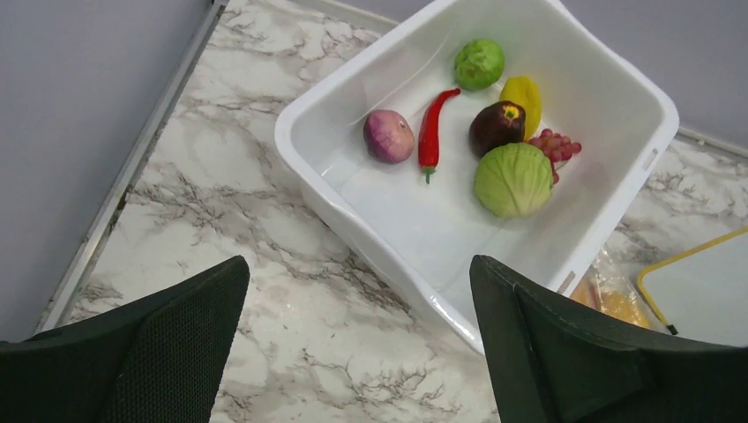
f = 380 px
If the column index for the green cabbage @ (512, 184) were accidentally copied from the onion, would it be too large or too small, with columns numbered left to right?

too small

A crop window starts centred on the image; to bring it closer to the green cabbage, should it slide left or right?

right

